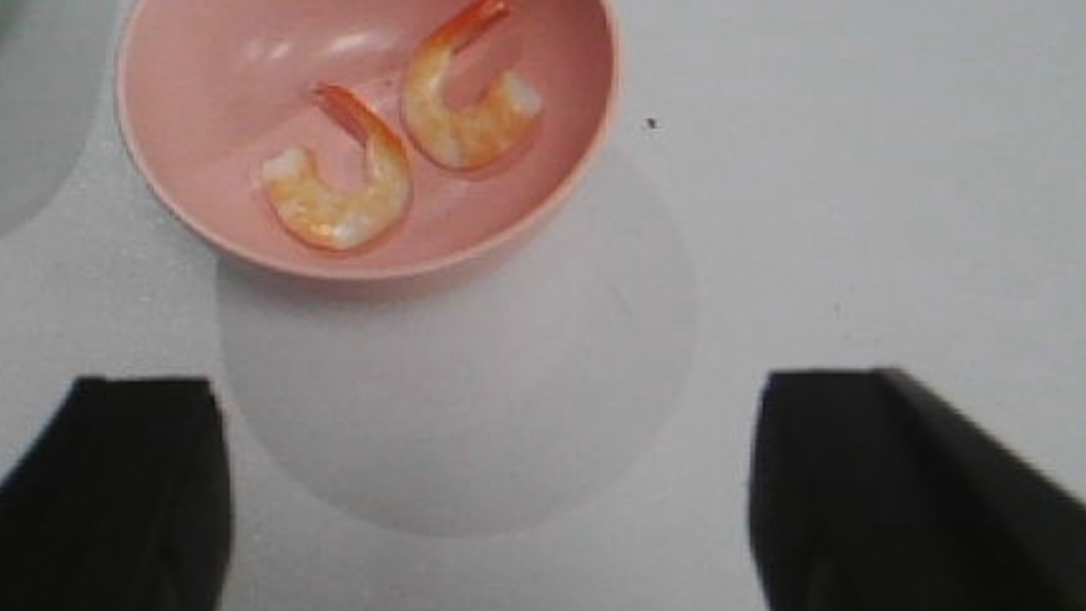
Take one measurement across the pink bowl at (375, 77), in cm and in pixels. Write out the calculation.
Physical size ≈ 13.2 cm
Edge pixels: (119, 77), (614, 77)
Size in the image = 614 - 119 = 495 px
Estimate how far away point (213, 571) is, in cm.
10.6
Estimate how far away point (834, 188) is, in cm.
37.5
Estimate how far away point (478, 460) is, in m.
0.333
